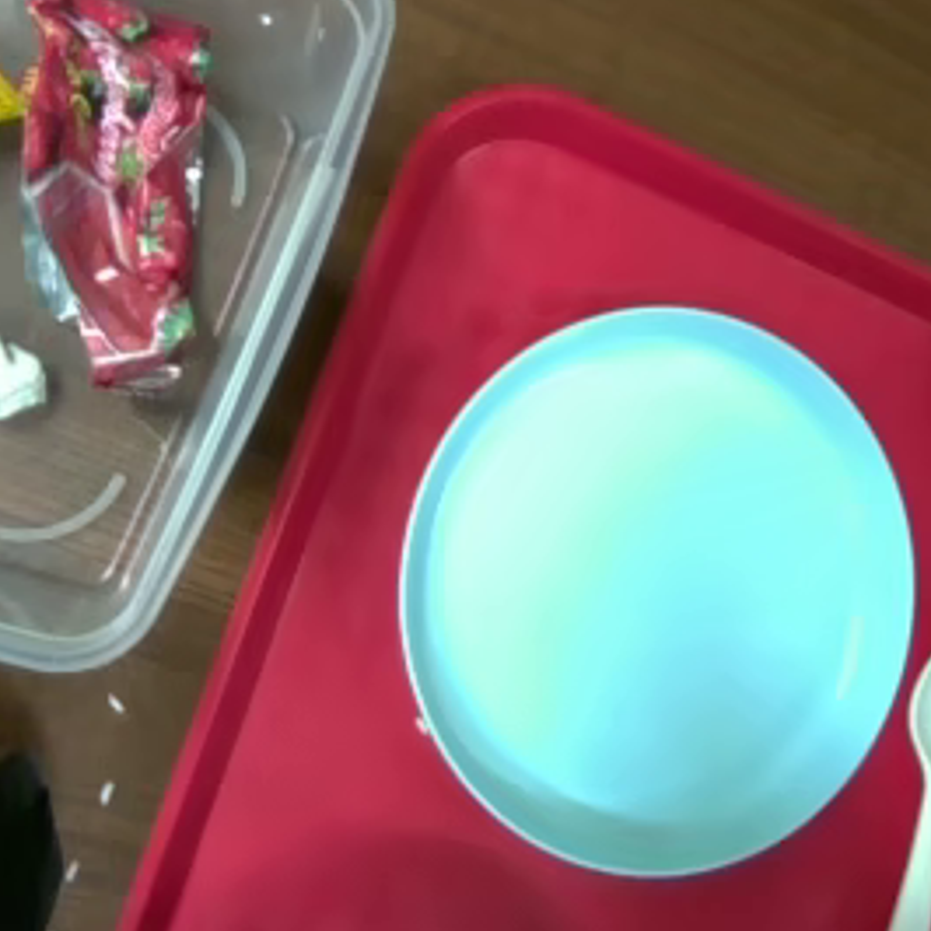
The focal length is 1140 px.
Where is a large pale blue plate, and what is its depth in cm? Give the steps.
Location: (656, 551)
Edges: (656, 309), (656, 873)
Apparent size = 873 - 309 = 564 px
Actual size ≈ 18.6 cm
Distance from the camera = focal length * actual size / apparent size = 1140 * 18.6 / 564 = 37.6 cm
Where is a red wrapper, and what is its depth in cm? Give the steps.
Location: (117, 92)
Edges: (102, 386), (119, 2)
Apparent size = sqrt((119 - 102)^2 + (386 - 2)^2) = 384 px
Actual size ≈ 11.0 cm
Distance from the camera = focal length * actual size / apparent size = 1140 * 11.0 / 384 = 32.7 cm
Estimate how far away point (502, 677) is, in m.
0.369
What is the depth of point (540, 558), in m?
0.378
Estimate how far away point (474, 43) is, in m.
0.394
